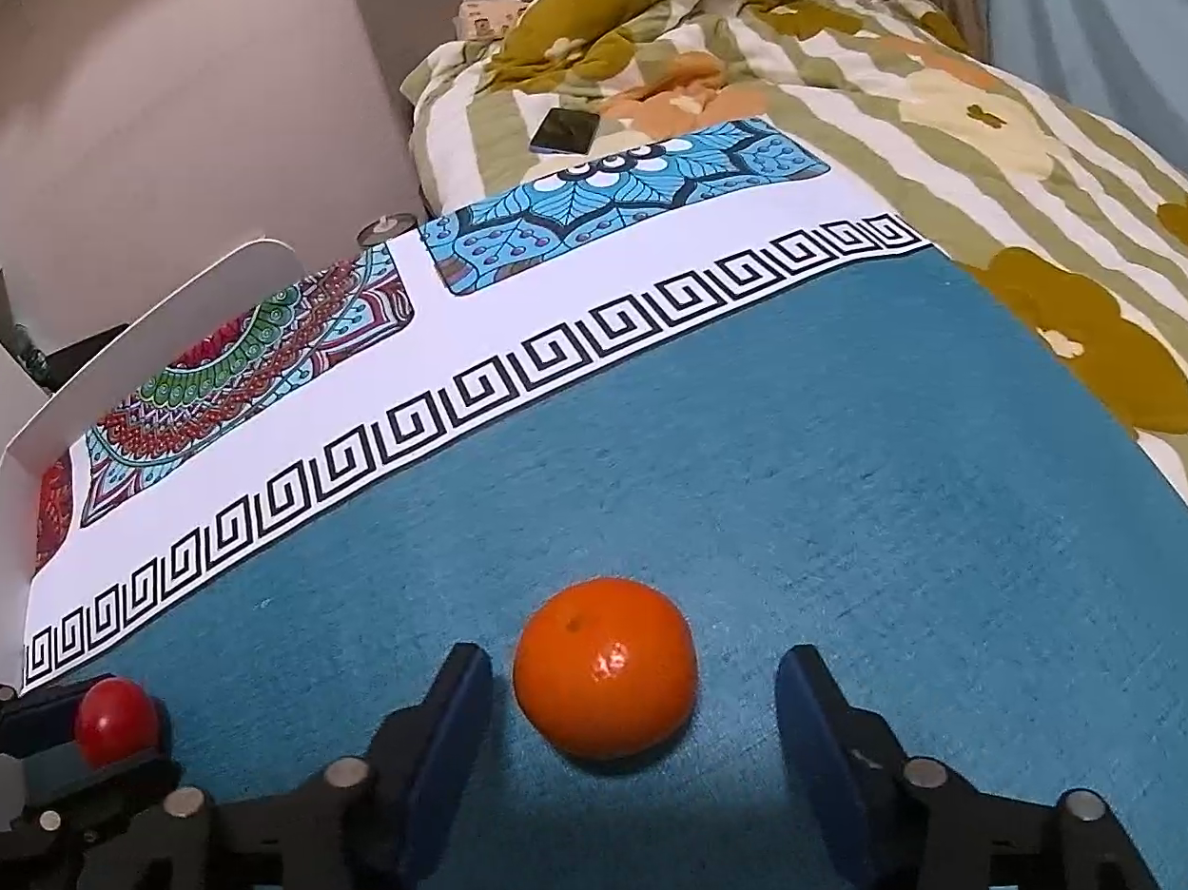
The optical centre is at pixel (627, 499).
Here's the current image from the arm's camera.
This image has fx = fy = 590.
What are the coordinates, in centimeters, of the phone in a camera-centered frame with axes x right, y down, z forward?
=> (-8.5, -50.6, 65.1)
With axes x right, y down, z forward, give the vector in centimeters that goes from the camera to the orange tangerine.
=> (-0.5, 2.8, 10.0)
